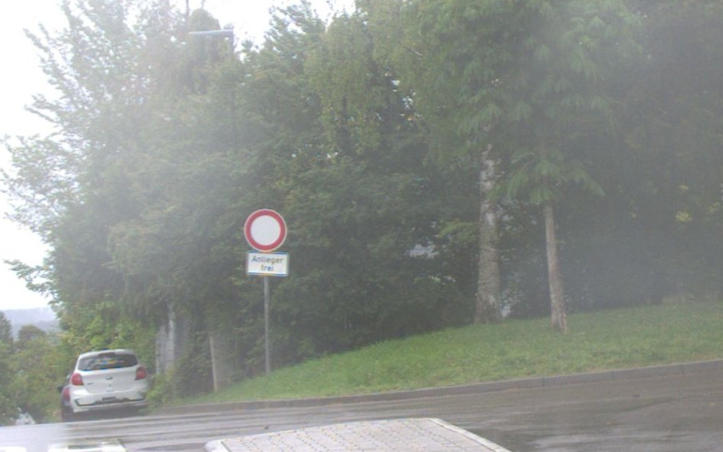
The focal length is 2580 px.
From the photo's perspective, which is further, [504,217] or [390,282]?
[390,282]

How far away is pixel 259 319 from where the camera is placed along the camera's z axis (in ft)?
135

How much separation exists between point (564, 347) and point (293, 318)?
9533 millimetres

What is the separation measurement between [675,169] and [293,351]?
6583 mm

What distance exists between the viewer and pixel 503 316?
37140mm

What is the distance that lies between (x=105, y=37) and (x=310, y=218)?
29.7 m

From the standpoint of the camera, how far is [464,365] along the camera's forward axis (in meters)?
30.5

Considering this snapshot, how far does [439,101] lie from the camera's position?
36399 millimetres

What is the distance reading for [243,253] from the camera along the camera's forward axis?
1568 inches

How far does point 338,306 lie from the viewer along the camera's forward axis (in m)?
39.4

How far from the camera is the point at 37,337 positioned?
35954 millimetres

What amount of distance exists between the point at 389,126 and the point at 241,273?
4.57 m

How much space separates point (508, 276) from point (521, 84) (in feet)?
9.02

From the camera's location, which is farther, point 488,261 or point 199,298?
point 199,298

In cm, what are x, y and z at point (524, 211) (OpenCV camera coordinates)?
(247, -22, 3932)

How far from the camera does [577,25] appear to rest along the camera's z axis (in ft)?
106

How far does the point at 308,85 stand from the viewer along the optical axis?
40.3 m

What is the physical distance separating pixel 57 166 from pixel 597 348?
35.2 m

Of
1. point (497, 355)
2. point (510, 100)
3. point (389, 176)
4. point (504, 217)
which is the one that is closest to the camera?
point (497, 355)

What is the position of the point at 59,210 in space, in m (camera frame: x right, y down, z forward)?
(-7.46, -0.38, 63.72)

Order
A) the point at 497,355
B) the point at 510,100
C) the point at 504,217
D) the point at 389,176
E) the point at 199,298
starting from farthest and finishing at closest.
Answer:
the point at 199,298 → the point at 389,176 → the point at 504,217 → the point at 510,100 → the point at 497,355

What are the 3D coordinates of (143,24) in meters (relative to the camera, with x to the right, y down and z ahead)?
(-5.44, -4.99, 64.41)

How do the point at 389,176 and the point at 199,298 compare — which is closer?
the point at 389,176
